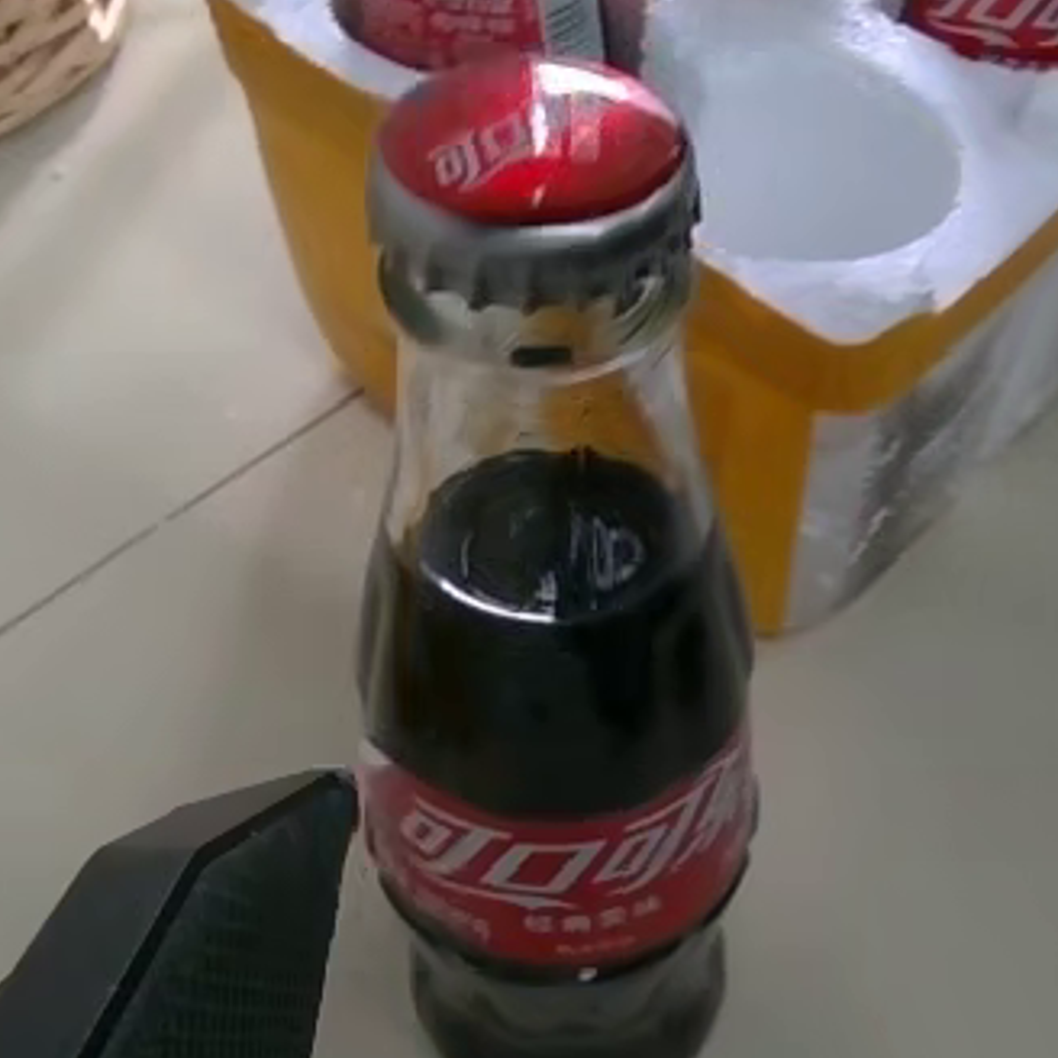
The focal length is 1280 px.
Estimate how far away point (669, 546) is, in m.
0.143
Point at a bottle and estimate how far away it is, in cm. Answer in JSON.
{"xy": [556, 640], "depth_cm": 14.1}
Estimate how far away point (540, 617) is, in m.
0.140
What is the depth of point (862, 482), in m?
0.232
